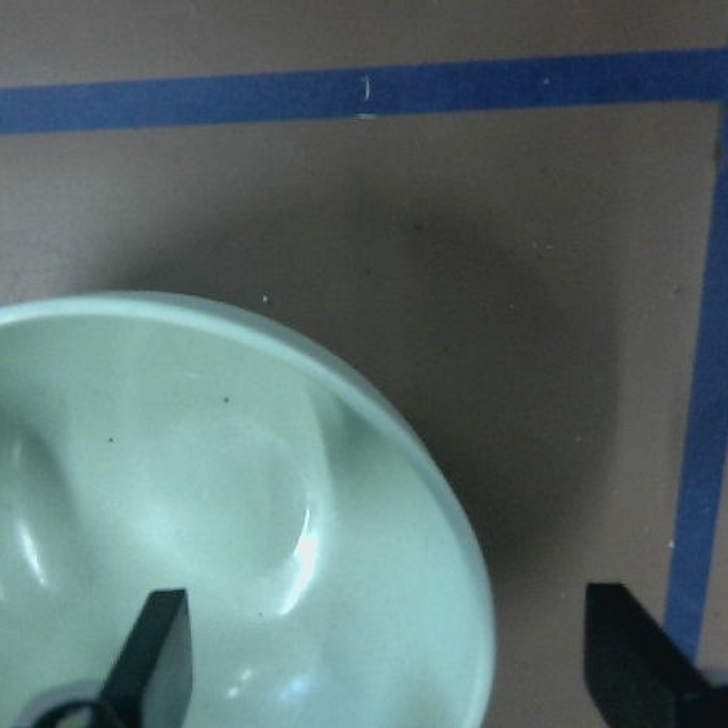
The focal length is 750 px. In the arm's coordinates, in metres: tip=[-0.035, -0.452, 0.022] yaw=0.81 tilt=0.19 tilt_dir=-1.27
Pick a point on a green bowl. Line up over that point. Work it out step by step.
Green bowl: at (53, 462)
Where the gripper would land: (384, 594)
Error right in the image ≈ -0.083 m
Error up in the image ≈ 0.020 m
Image right, in the arm's axes = (cos(yaw), sin(yaw)) = (cos(0.81), sin(0.81)) = (0.689, 0.724)
Image up, in the arm's axes = (-sin(yaw), cos(yaw)) = (-0.724, 0.689)
Move = error right × image right + error up × image up = -0.083 × (0.689, 0.724) + 0.020 × (-0.724, 0.689) = (-0.072, -0.046) m
Goal = tip + move = (-0.035, -0.452) + (-0.072, -0.046) = (-0.107, -0.498) m
Length of the move = √((-0.072)² + (-0.046)²) = 0.085 m
Lined up to begin with (within 0.02 m)? 0.085 ≥ 0.02, so no
